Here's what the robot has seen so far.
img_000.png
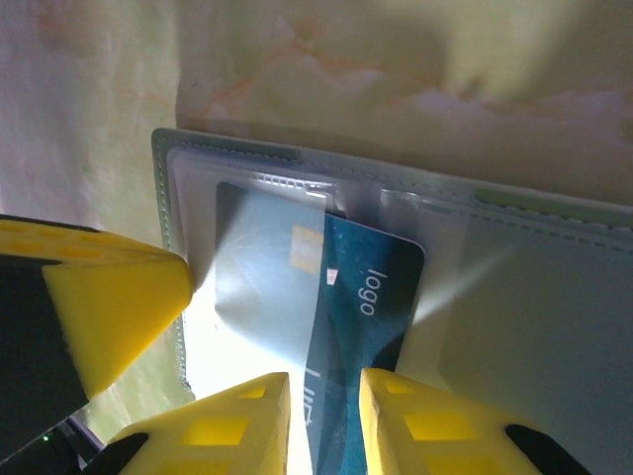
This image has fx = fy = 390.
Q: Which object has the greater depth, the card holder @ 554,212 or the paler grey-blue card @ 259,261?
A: The paler grey-blue card
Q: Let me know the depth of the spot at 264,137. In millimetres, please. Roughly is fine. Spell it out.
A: One hundred three millimetres
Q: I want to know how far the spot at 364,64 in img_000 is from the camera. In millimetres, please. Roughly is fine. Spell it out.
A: Eighty-one millimetres
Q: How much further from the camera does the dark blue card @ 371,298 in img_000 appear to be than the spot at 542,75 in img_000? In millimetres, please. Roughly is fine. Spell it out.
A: Twenty-three millimetres
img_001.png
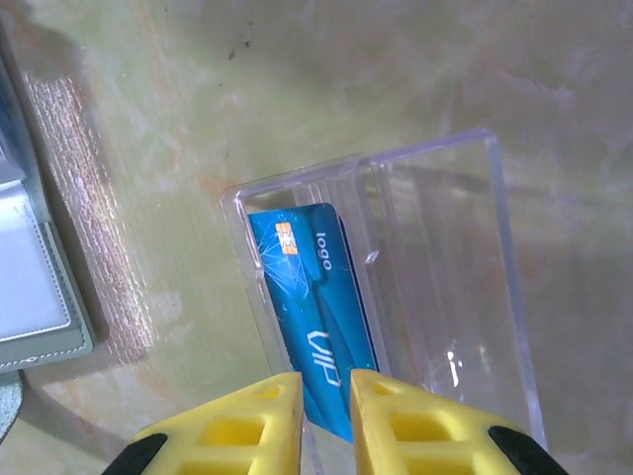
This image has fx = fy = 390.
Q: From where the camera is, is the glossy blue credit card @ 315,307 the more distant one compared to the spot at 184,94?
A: No
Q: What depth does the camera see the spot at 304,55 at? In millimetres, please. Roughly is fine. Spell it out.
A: One hundred forty-four millimetres
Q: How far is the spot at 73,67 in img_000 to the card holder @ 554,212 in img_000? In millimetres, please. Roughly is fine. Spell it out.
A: One hundred seventy-eight millimetres
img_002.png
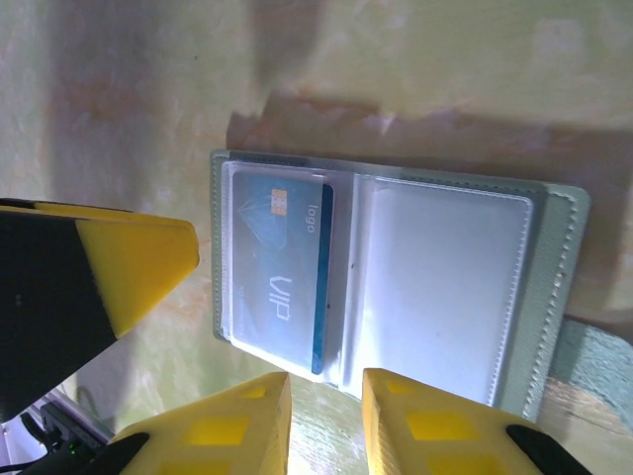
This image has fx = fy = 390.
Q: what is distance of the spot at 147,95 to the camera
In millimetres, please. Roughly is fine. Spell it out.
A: Two hundred twenty-three millimetres
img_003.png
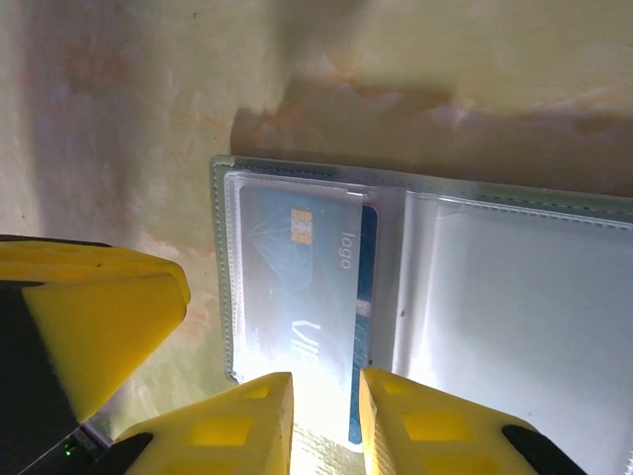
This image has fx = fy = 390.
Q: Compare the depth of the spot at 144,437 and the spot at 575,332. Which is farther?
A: The spot at 575,332
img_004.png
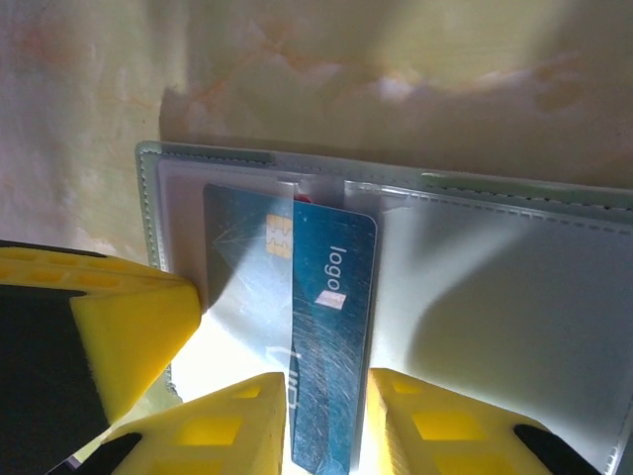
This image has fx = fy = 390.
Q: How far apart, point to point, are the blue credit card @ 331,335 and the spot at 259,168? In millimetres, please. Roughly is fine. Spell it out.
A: Forty-eight millimetres
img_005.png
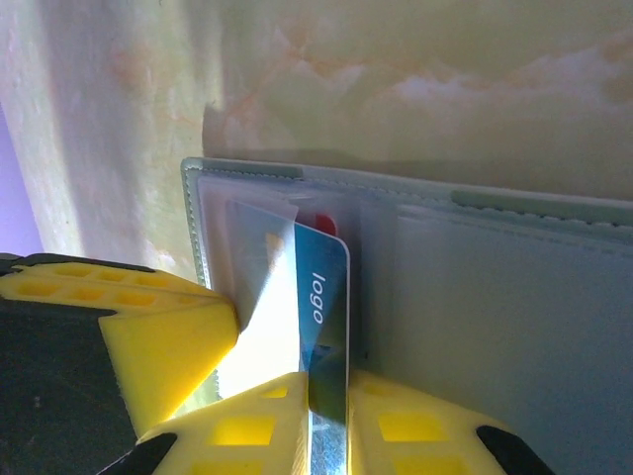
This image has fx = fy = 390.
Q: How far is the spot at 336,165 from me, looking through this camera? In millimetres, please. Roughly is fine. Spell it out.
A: Ninety-three millimetres
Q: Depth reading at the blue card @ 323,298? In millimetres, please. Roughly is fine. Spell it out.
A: Eighty-eight millimetres
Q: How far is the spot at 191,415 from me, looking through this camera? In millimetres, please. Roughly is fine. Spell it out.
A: Seventy millimetres
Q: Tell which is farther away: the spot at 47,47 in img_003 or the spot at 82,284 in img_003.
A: The spot at 47,47 in img_003
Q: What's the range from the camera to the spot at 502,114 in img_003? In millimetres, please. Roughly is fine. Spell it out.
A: Ninety-four millimetres
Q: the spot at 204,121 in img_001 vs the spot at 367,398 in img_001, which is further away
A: The spot at 204,121 in img_001
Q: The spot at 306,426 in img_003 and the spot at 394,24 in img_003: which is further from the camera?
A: The spot at 306,426 in img_003
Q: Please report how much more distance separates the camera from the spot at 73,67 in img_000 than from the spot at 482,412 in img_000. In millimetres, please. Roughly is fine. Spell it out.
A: Eighty-six millimetres
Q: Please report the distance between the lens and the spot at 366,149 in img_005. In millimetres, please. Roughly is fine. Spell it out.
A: Eighty-five millimetres
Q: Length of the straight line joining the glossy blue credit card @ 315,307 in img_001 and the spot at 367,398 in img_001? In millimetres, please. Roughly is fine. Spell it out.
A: Fifty-four millimetres
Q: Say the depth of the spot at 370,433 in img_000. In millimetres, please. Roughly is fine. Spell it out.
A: Eighty-two millimetres
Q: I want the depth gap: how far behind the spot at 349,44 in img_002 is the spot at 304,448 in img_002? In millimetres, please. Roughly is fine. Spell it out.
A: Fifty-eight millimetres
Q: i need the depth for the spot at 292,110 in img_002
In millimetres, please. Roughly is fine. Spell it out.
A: One hundred sixty-seven millimetres
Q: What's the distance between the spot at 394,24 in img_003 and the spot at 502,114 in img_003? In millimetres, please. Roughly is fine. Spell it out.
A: Thirty-nine millimetres
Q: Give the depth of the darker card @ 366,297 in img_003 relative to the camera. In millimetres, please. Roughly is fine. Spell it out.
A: One hundred seventeen millimetres
